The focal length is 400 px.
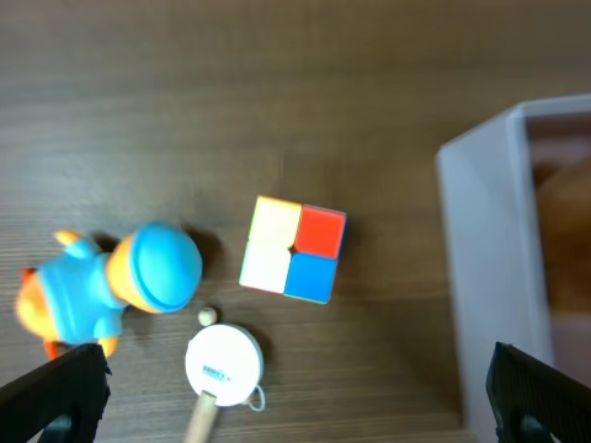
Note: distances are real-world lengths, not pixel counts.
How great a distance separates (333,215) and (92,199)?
0.537ft

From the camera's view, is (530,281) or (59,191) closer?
(530,281)

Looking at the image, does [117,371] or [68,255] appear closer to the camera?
[68,255]

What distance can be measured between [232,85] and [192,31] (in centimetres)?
4.7

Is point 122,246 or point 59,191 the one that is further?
point 59,191

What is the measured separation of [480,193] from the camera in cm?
21.9

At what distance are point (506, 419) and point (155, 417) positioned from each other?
240mm

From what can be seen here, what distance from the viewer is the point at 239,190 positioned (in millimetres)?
270

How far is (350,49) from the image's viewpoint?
0.275 metres

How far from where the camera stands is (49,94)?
0.270 m

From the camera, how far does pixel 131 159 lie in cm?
26.9

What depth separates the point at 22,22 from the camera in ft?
0.891

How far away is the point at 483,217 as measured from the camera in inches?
8.62

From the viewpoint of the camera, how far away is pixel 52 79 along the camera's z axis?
0.887 ft

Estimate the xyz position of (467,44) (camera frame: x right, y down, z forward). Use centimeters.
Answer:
(12.0, -12.4, 27.7)

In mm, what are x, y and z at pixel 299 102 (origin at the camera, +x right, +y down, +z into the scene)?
(3, -81, 273)

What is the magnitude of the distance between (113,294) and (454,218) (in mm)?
216
